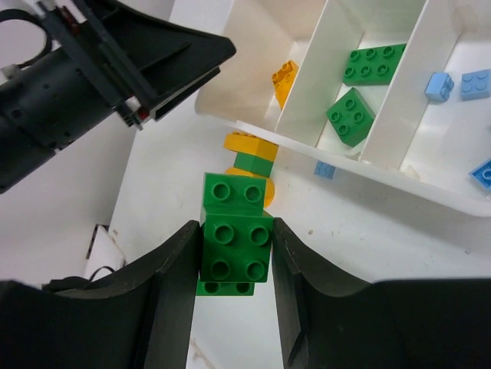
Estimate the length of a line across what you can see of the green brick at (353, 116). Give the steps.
Real size ≈ 3.3 cm
Edge pixels: (335, 130), (368, 106)
Apparent size = √((368 − 335)² + (130 − 106)²) = 41 px
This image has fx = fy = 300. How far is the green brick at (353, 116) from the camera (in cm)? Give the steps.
Depth = focal length × real size ÷ apparent size = 300 × 3.3 ÷ 41 = 24.1 cm
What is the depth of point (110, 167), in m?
0.756
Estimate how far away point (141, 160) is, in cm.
64.0
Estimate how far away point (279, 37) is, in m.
0.350
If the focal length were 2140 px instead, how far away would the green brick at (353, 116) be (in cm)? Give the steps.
Depth = focal length × real size ÷ apparent size = 2140 × 3.3 ÷ 41 = 172.2 cm
